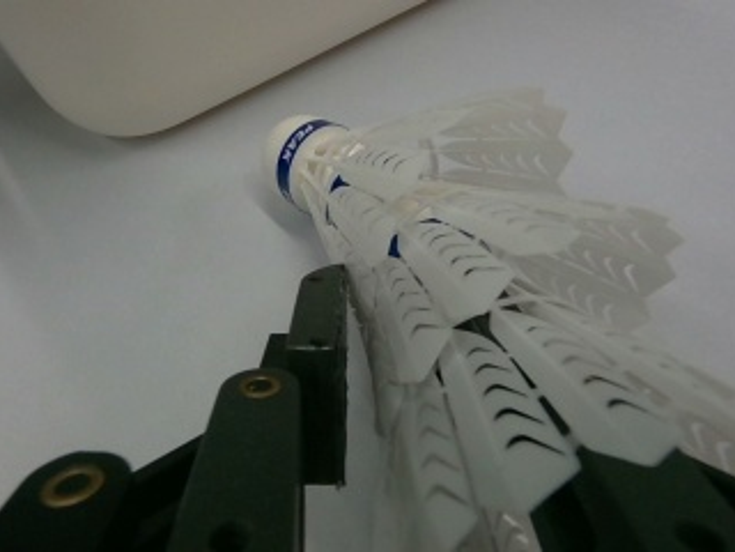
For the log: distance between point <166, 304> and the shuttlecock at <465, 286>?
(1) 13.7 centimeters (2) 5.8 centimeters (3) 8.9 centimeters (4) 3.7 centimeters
3
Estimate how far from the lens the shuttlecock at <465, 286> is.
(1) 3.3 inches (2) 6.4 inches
1
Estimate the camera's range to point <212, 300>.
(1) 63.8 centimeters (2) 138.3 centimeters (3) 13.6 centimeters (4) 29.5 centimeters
3
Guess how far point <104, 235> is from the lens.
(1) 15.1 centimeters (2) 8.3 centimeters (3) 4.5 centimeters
1
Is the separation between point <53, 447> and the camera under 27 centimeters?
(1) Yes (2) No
1
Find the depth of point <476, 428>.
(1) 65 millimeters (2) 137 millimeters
1
